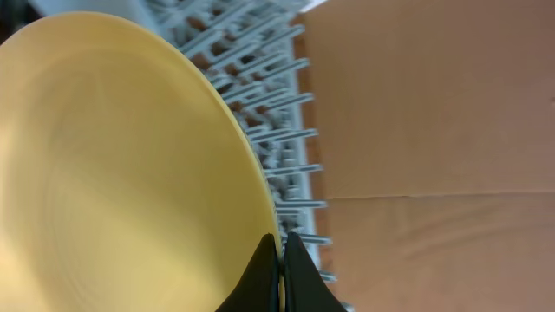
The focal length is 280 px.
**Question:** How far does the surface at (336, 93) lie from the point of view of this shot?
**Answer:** Somewhere near 573 mm.

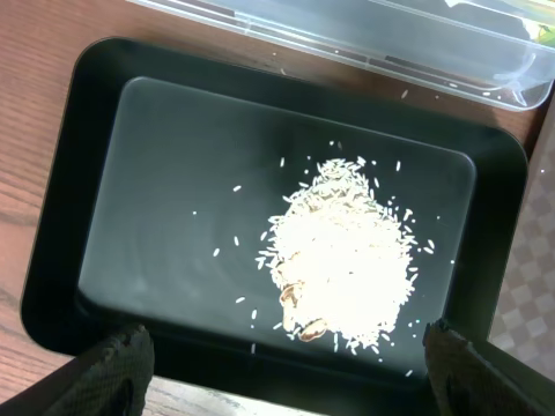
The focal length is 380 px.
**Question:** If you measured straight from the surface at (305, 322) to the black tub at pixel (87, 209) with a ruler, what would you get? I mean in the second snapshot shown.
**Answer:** Looks like 164 mm.

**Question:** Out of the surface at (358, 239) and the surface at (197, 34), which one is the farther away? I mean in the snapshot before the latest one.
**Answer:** The farther one is the surface at (358, 239).

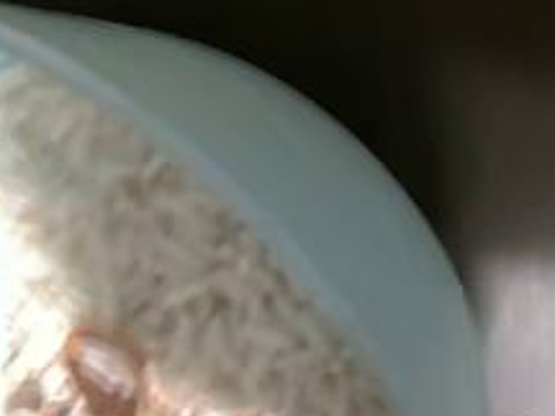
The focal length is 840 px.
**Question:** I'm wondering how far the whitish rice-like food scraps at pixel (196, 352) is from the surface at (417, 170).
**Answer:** Roughly 41 mm in a straight line.

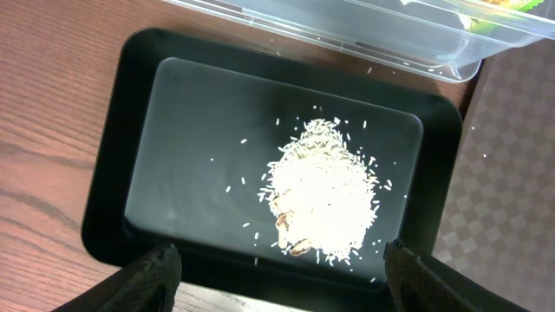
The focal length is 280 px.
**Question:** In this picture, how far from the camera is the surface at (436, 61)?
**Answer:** Roughly 248 mm from the viewpoint.

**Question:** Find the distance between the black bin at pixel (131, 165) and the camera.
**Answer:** The camera is 249 mm from the black bin at pixel (131, 165).

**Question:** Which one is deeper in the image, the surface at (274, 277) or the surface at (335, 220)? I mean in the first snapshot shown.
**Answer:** The farther one is the surface at (335, 220).

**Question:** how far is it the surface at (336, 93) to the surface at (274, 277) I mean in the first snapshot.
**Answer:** That's roughly 541 mm.

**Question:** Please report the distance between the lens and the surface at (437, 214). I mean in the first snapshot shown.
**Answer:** Roughly 444 mm from the viewpoint.

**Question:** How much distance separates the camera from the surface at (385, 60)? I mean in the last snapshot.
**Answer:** 252 mm, roughly.

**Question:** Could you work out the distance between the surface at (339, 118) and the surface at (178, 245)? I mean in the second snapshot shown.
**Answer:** Around 137 mm.

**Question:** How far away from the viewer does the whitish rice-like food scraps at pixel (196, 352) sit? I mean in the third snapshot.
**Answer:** About 125 mm.

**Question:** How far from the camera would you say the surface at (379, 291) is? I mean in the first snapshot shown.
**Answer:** Depth: 510 mm.

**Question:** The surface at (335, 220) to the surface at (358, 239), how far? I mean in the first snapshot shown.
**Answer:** My estimate is 59 mm.

